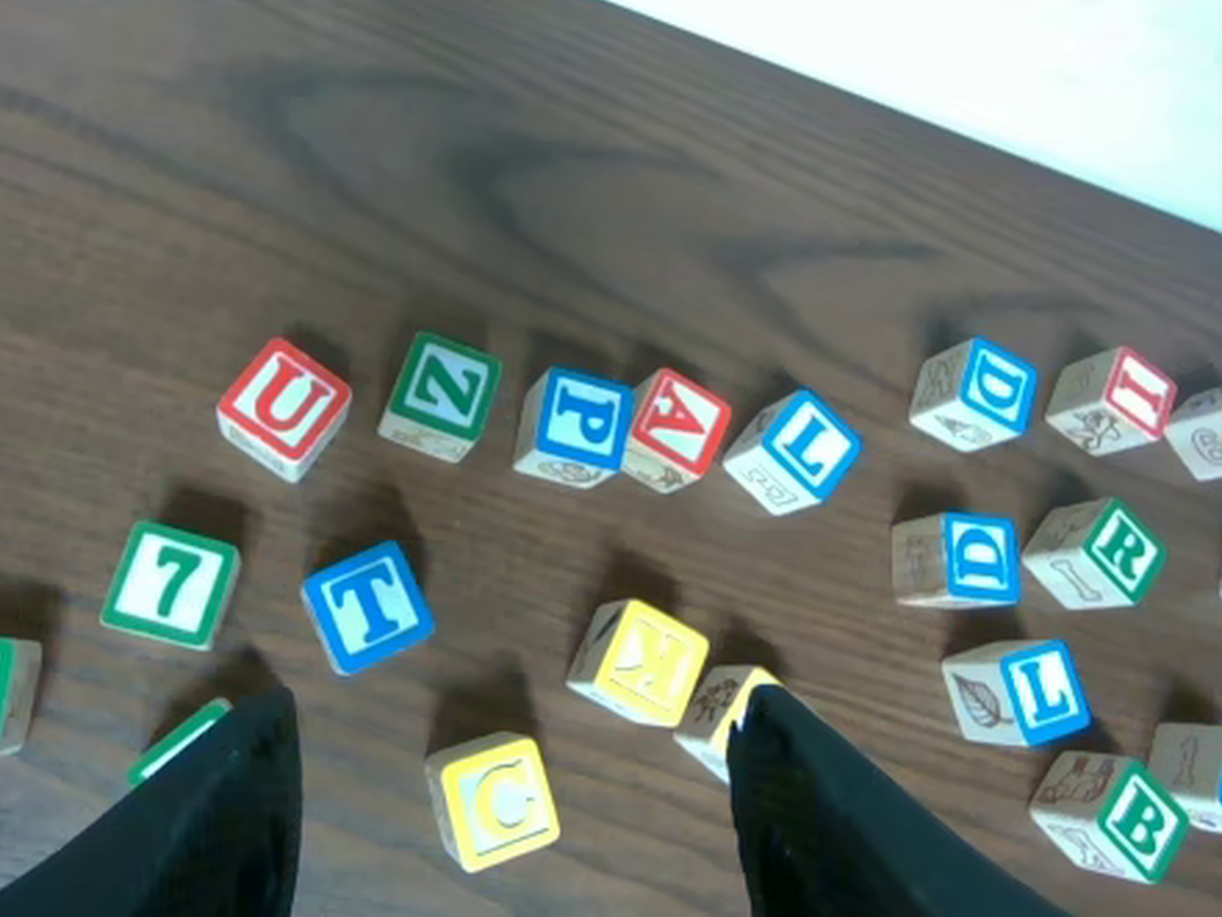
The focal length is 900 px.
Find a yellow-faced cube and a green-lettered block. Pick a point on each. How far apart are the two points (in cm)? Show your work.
Yellow-faced cube: at (489, 777), depth: about 25.8 cm
Green-lettered block: at (167, 599), depth: about 25.0 cm
Gap in the image plane: about 10.3 cm
Depth gap = 25.8 - 25.0 = 0.8 cm
Distance = sqrt(gap in the image plane^2 + depth gap^2) = sqrt(10.3^2 + 0.8^2) = 10.3 cm
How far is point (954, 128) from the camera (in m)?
0.414
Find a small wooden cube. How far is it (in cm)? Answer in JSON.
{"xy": [1104, 810], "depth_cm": 30.5}
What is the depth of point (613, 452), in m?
0.294
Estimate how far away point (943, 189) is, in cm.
40.3
